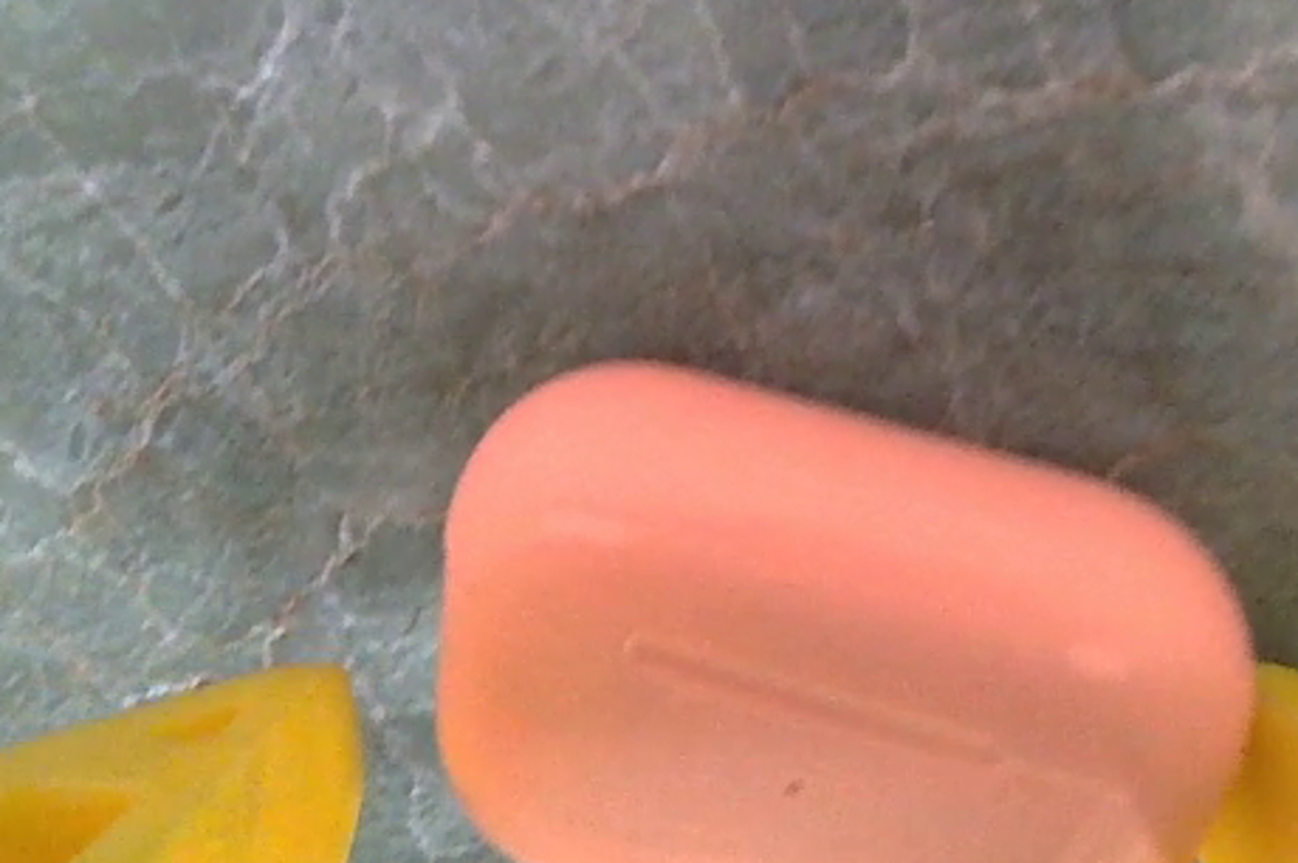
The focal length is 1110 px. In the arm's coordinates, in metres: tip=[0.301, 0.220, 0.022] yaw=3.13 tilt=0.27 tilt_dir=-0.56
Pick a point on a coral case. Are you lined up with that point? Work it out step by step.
Coral case: pixel (831, 681)
Where the gripper would land: (774, 718)
Gap right in the image ≈ 0.007 m
Gap up in the image ≈ 0.015 m
Image right, in the arm's axes = (cos(yaw), sin(yaw)) = (cos(3.13), sin(3.13)) = (-1.000, 0.012)
Image up, in the arm's axes = (-sin(yaw), cos(yaw)) = (-0.012, -1.000)
Move = gap right × image right + gap up × image up = 0.007 × (-1.000, 0.012) + 0.015 × (-0.012, -1.000) = (-0.007, -0.015) m
Target = tip + move = (0.301, 0.220) + (-0.007, -0.015) = (0.294, 0.205) m
Distance to move = √((-0.007)² + (-0.015)²) = 0.017 m
Lined up (within 0.02 m)? 0.017 < 0.02, so yes
